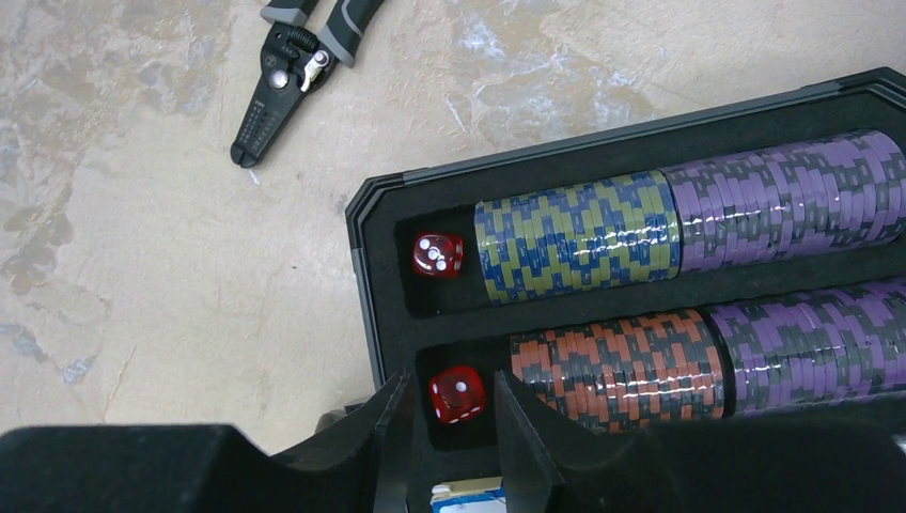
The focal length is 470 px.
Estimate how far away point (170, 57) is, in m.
0.259
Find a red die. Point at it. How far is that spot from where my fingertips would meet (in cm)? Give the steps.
Where the fingertips would meet: at (453, 376), depth ≈ 14.6 cm
Red die: at (454, 389), depth ≈ 18.8 cm
Forward = object depth - fingertip depth = 18.8 - 14.6 = 4.2 cm
Right of the fingertips ≈ 0.0 cm
Down from the fingertips ≈ 1.6 cm
Distance = √(forward² + right² + down²) = √(4.2² + 0.0² + 1.6²) = 4.5 cm
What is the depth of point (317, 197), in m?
0.244
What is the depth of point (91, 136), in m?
0.268
